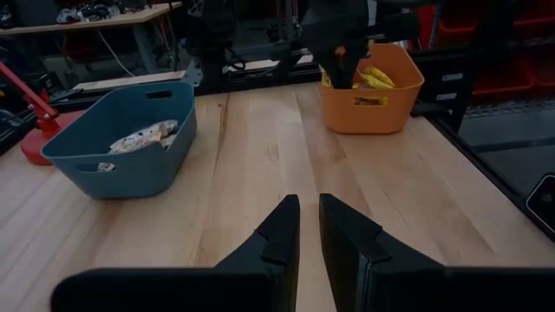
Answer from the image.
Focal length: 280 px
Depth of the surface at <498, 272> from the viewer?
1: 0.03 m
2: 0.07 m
1
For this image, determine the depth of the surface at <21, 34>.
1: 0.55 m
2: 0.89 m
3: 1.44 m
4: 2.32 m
4
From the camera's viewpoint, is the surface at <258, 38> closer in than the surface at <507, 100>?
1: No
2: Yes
1
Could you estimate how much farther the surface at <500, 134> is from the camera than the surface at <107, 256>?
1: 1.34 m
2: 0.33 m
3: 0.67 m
1
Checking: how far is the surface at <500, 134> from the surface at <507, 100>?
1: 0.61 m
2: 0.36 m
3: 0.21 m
3
